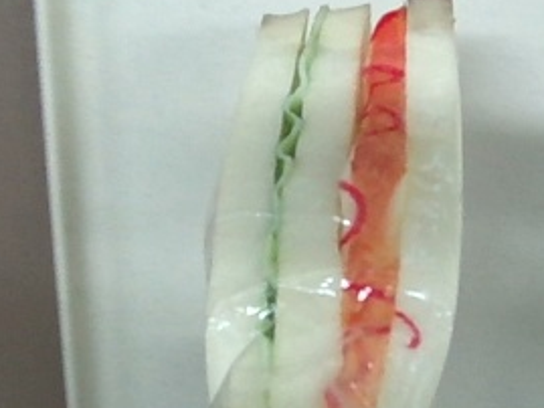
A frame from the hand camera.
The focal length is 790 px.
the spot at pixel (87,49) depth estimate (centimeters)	25.8
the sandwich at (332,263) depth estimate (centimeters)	14.9
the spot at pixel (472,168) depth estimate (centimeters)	24.4
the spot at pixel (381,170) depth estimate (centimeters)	15.9
